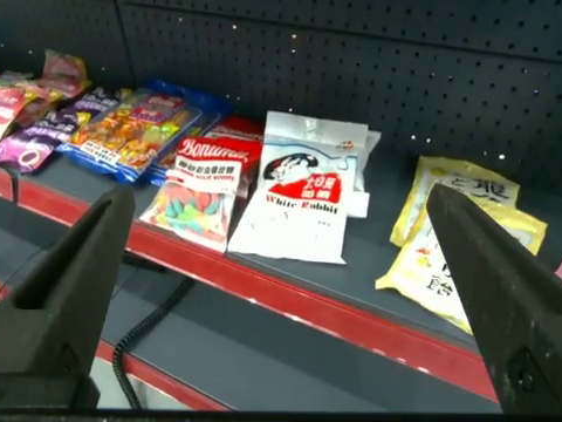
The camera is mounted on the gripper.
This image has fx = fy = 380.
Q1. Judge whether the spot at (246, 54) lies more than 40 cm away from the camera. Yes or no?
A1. Yes.

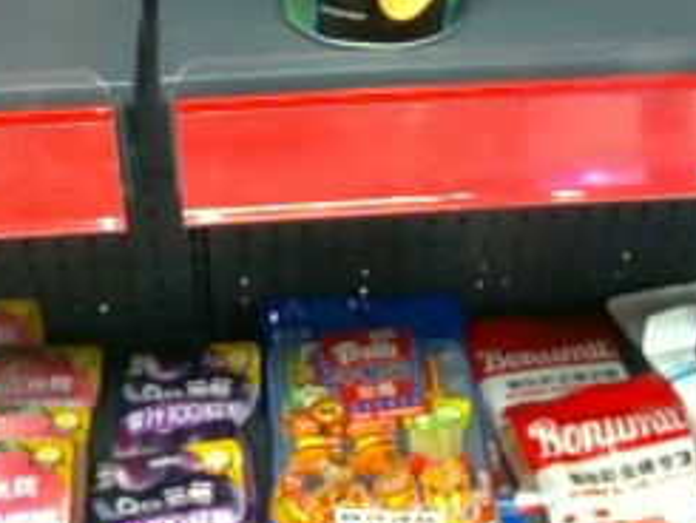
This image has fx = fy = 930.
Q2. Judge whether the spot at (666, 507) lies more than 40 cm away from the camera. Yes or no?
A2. Yes.

